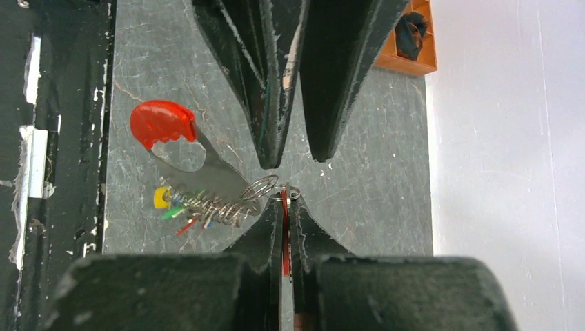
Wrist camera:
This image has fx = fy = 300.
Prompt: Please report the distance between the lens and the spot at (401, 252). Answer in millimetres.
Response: roughly 657 millimetres

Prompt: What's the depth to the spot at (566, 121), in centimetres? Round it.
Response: roughly 57 centimetres

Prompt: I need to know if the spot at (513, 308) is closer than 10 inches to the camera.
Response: no

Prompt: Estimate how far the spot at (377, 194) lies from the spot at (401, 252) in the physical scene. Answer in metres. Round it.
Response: roughly 0.15 metres

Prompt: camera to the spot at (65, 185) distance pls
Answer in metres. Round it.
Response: roughly 0.31 metres

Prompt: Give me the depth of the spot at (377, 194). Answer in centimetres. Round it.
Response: roughly 62 centimetres

